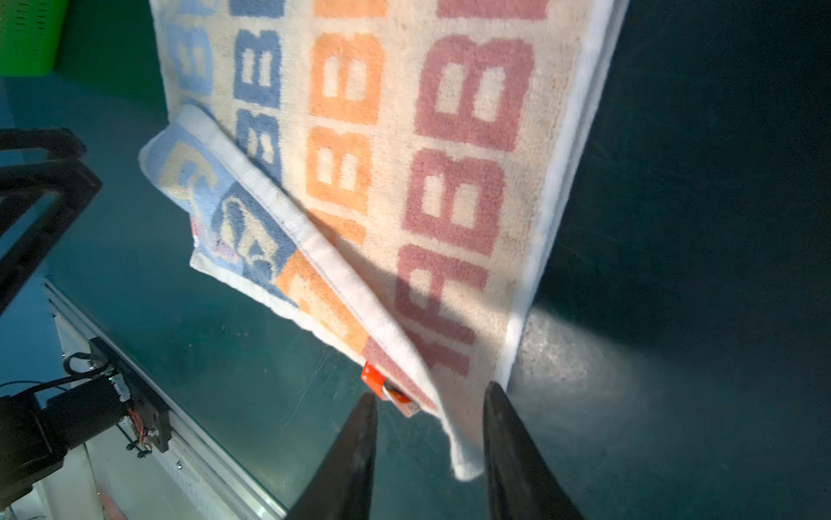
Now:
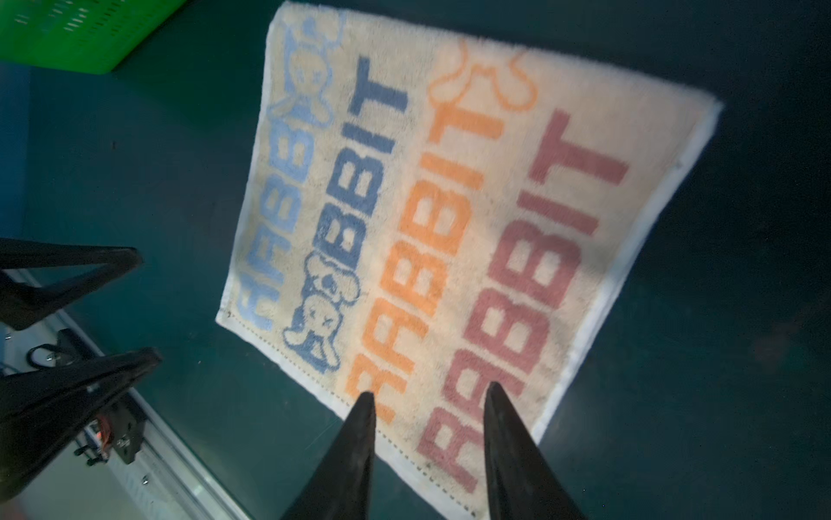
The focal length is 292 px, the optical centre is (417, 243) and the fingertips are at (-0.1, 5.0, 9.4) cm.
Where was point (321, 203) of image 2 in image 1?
[233, 113]
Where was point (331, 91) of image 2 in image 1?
out of view
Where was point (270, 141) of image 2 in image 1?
[171, 55]
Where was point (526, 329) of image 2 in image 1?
[473, 190]
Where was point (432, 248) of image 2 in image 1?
[350, 123]
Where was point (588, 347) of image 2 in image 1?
[567, 191]
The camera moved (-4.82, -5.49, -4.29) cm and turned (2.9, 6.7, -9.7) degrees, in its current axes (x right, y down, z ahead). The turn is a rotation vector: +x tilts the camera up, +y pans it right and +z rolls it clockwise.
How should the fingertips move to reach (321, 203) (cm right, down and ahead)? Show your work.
In image 1: (233, 113)
Lens distortion: small
With the camera's turn undone = (233, 113) rotated by (-2.9, -6.7, 9.7) degrees = (213, 87)
Parallax in y = 87 - 203 = -116 px
Pixels from centre = 87 - 243 = -156 px
Depth = (focal length * move down - pixels from centre * move ahead) / parallax = (292 * (-5.49) - (-156) * (-4.29)) / (-116) = (-1603.08 - 669.24) / (-116) = -2272.32 / (-116) = 19.6 cm
Right of the camera ≈ -6.4 cm
Down from the camera ≈ -2.5 cm
Offset = (right, down, depth) - fingertips = (-6.4, -2.5, 19.6) - (-0.1, 5.0, 9.4) = (-6.3, -7.5, 10.2) cm
Would closing now pinch that exact spot? no
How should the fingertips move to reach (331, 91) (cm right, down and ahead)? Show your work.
In image 1: out of view, so can't triangulate
Depth ≈ 19.3 cm
Right of the camera ≈ -5.7 cm
Down from the camera ≈ -9.4 cm
Offset = (right, down, depth) - fingertips = (-5.7, -9.4, 19.3) - (-0.1, 5.0, 9.4) = (-5.6, -14.4, 9.9) cm
Would closing now pinch that exact spot? no
